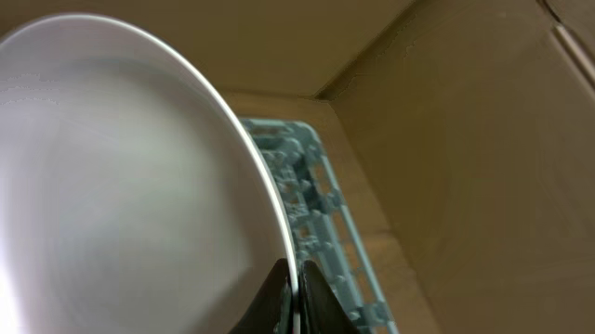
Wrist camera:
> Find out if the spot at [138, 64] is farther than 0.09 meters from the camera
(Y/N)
Y
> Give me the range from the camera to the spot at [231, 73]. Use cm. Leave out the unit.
58.0
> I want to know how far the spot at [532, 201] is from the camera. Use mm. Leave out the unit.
530
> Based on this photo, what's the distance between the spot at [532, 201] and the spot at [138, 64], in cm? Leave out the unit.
64.1
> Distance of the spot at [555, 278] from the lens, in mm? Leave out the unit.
519
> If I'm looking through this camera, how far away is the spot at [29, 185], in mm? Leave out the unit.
146
